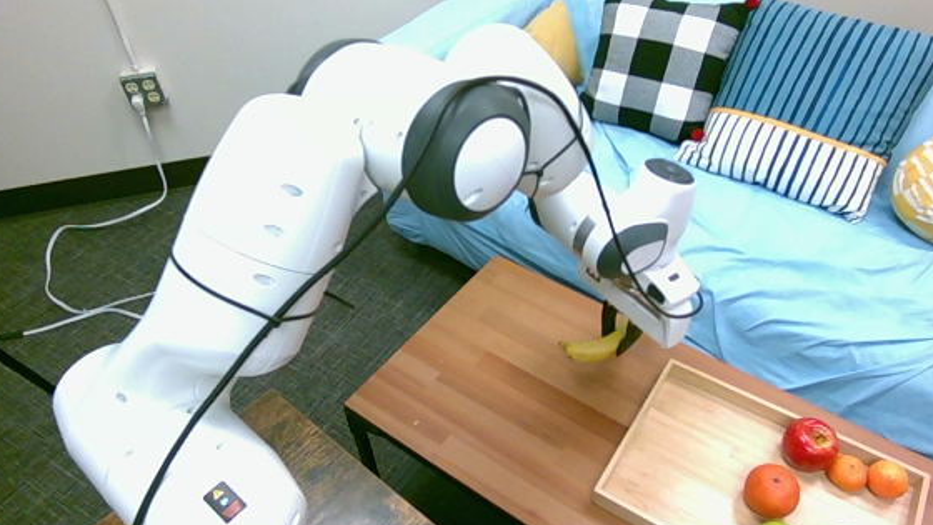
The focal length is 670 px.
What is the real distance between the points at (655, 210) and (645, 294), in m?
0.153
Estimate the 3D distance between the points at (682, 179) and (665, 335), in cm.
23.6
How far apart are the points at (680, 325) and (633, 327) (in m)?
0.093
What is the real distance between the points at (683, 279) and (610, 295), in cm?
13.2
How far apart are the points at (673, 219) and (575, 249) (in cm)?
13.2
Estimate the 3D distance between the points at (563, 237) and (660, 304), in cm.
17.3
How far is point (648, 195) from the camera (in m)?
0.834
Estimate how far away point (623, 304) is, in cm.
101.3
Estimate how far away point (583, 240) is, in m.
0.843
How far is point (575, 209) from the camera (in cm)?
85.3
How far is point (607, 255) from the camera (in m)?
0.824
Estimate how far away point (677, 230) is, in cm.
88.2
